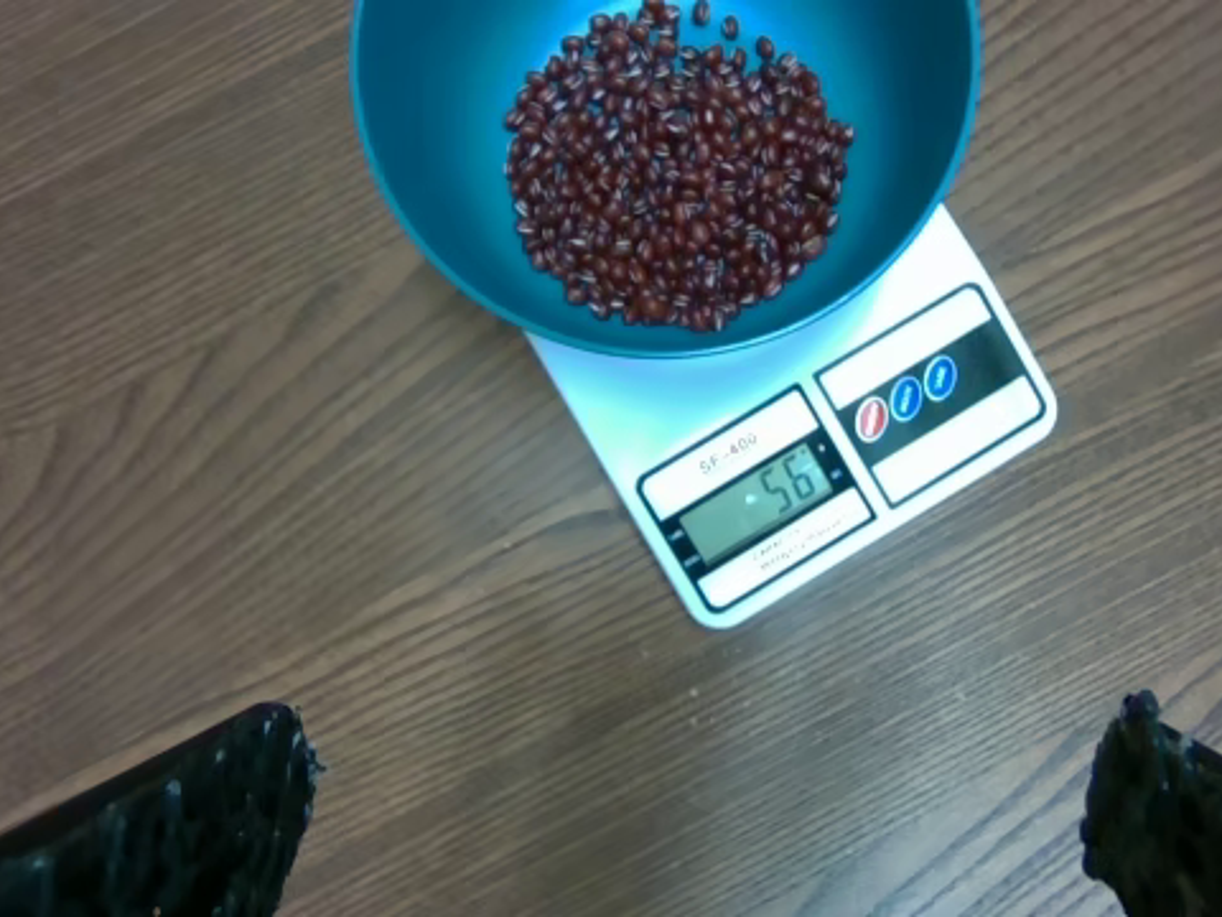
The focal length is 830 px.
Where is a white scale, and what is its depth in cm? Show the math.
Pixel: (787, 444)
Edge pixels: (619, 490), (988, 277)
Apparent size = sqrt((988 - 619)**2 + (490 - 277)**2) = 426 px
Physical size ~ 15.1 cm
Distance from the camera = focal length * physical size / apparent size = 830 * 15.1 / 426 = 29.4 cm
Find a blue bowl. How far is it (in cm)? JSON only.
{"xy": [446, 52], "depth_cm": 25.0}
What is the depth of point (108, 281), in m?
0.319
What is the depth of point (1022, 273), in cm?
31.6
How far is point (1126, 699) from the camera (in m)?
0.298
